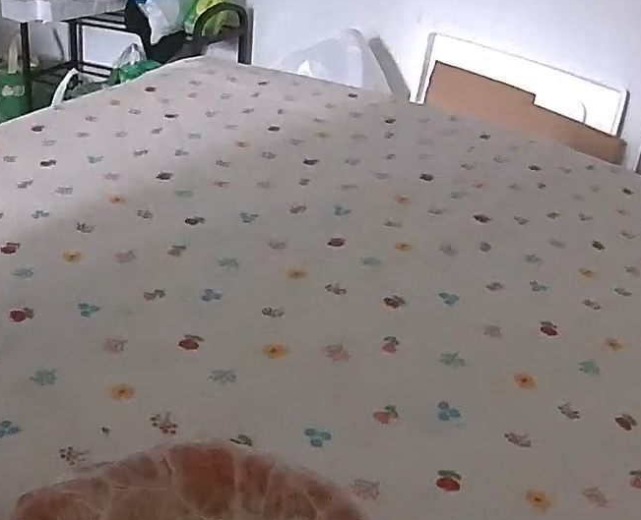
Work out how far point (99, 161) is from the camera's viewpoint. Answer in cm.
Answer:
33.5 cm
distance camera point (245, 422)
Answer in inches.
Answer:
7.7 in
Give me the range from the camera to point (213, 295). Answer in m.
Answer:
0.248 m
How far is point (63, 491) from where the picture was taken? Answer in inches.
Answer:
5.8 in
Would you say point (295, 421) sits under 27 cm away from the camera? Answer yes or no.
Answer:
yes
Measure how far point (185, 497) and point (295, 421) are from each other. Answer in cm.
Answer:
5.6 cm
